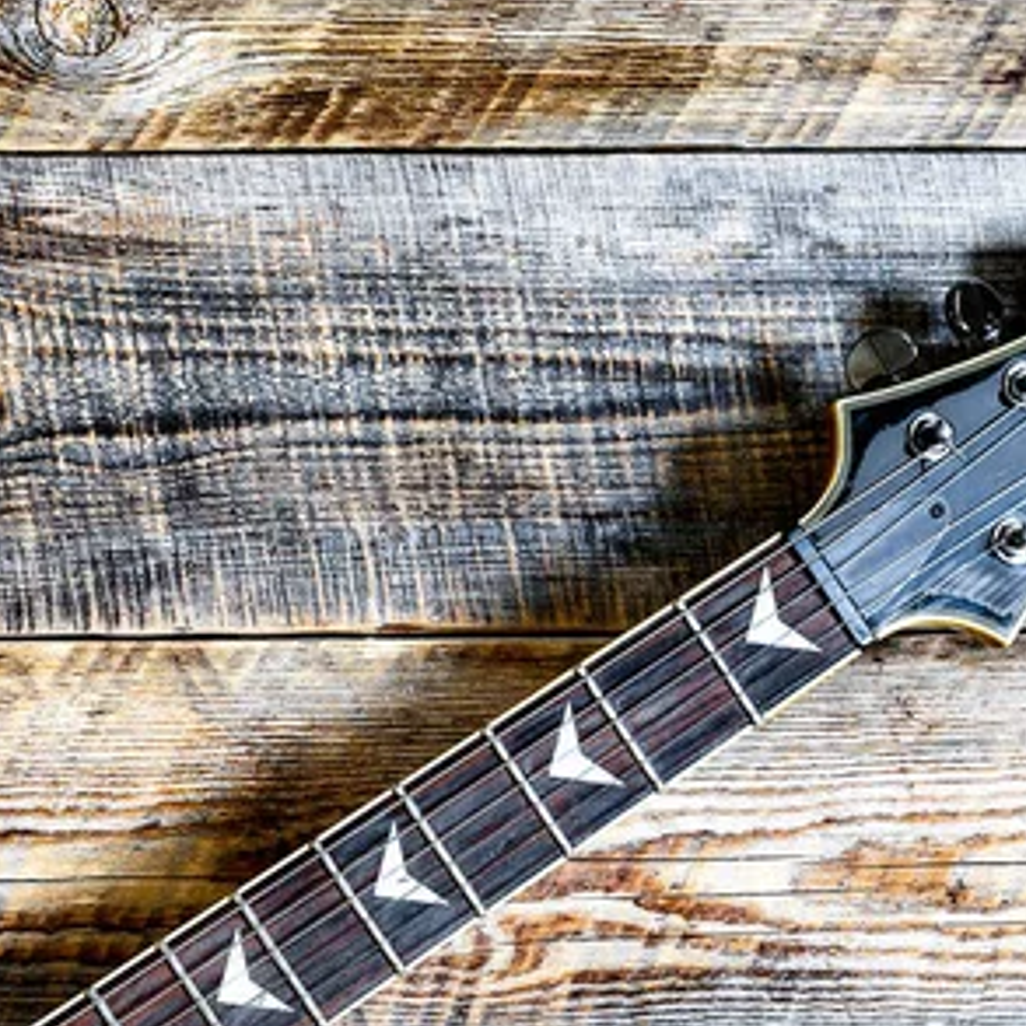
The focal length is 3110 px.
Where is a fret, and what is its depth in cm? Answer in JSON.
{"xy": [674, 695], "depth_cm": 94.1}
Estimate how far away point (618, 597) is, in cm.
101.0
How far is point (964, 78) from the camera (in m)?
1.015
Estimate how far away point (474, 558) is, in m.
1.010
